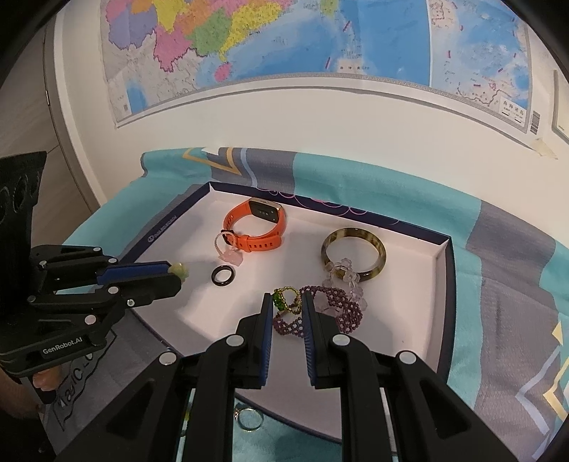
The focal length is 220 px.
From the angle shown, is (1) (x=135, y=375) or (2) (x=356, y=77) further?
(2) (x=356, y=77)

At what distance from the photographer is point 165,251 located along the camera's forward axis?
8.81 inches

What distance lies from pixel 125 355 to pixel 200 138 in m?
0.369

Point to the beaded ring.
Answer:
(286,300)

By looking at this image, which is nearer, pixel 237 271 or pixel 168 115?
pixel 237 271

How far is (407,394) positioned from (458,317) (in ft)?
0.477

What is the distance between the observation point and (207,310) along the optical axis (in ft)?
0.572

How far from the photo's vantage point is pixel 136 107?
36.4cm

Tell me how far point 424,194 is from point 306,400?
243 millimetres

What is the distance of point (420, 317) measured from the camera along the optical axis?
148 mm

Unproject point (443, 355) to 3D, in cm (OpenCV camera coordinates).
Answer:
(10.6, 7.4, 10.5)

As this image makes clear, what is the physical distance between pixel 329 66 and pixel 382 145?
11.5 centimetres

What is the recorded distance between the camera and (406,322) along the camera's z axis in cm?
14.8

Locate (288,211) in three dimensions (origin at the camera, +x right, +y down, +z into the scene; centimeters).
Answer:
(0.3, -3.8, 24.1)

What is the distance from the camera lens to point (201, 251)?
22.4 cm

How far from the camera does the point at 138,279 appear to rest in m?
0.114

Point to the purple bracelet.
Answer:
(353, 315)

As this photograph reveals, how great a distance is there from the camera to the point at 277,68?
21.0 centimetres

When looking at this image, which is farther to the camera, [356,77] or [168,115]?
[168,115]
